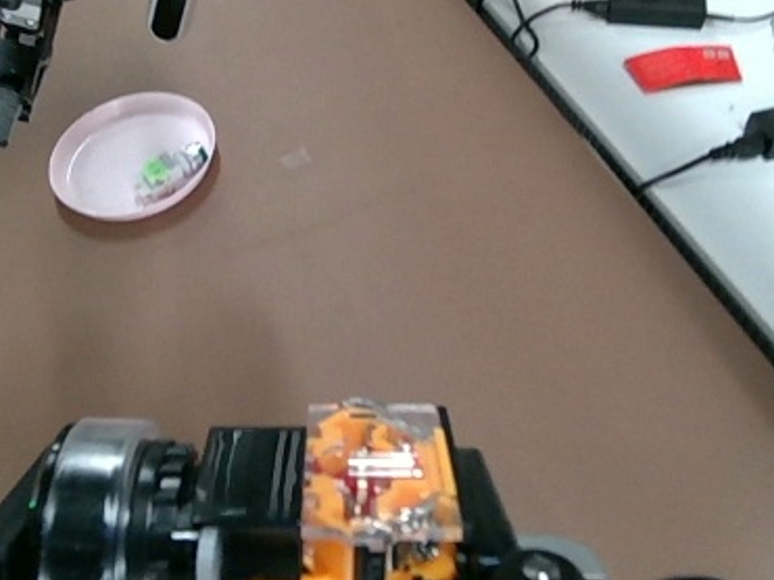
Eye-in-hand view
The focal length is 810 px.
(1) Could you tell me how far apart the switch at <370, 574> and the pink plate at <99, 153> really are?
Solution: 82.4 centimeters
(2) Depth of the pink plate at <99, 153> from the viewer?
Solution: 89.6 centimeters
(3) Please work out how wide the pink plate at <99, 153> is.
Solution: 18.4 centimeters
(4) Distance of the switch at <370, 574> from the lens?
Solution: 11.8 centimeters
